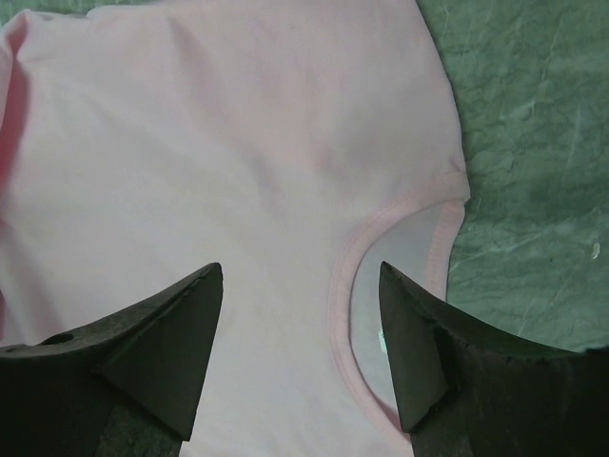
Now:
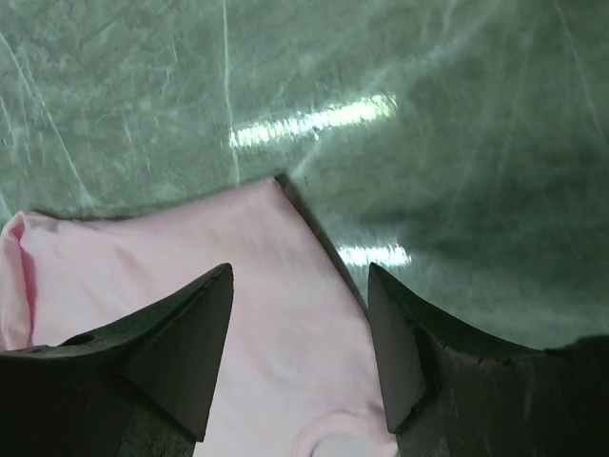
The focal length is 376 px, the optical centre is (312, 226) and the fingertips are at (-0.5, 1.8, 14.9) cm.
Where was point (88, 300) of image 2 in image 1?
[98, 121]
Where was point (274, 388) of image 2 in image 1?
[329, 186]
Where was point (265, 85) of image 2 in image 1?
out of view
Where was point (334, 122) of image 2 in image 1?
out of view
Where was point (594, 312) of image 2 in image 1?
out of view
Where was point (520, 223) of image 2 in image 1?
out of view
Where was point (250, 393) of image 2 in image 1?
[299, 199]
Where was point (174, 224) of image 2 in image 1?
out of view
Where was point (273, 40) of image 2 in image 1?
out of view
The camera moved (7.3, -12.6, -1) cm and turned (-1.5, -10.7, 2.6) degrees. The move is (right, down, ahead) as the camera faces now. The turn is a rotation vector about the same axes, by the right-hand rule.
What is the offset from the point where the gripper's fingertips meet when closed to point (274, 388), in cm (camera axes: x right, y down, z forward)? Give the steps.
Match in image 1: (329, 186)
Lens distortion: small
With the camera's turn undone = (329, 186) rotated by (1.5, 10.7, -2.6) degrees = (399, 172)
Shift in y = 172 - 388 = -216 px
Pixels from centre = 172 - 226 = -54 px
Depth = (focal length · move down - pixels from centre · move ahead) / shift = (376 · (-12.6) - (-54) · (-1)) / (-216) = (-4737.6 - 54) / (-216) = -4791.6 / (-216) = 22.2 cm
Right of the camera = (x - centre x) · depth / focal length = (274 - 312) · 22.2 / 376 = -2.2 cm
Down from the camera = (y - centre y) · depth / focal length = (388 - 226) · 22.2 / 376 = 9.6 cm
From the fingertips = (right, down, depth) - fingertips = (-2.2, 9.6, 22.2) - (-0.5, 1.8, 14.9) = (-1.7, 7.8, 7.3) cm
If I closed now, would that point be between the fingertips? no
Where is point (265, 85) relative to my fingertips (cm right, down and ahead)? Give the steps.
Match in image 1: out of view, so can't triangulate
Estimated depth ≈ 16.9 cm
Right of the camera = (x - centre x) · depth / focal length = (265 - 312) · 16.9 / 376 = -2.1 cm
Down from the camera = (y - centre y) · depth / focal length = (85 - 226) · 16.9 / 376 = -6.3 cm
From the fingertips = (right, down, depth) - fingertips = (-2.1, -6.3, 16.9) - (-0.5, 1.8, 14.9) = (-1.6, -8.1, 2.0) cm
If I closed now, would that point be between the fingertips? no
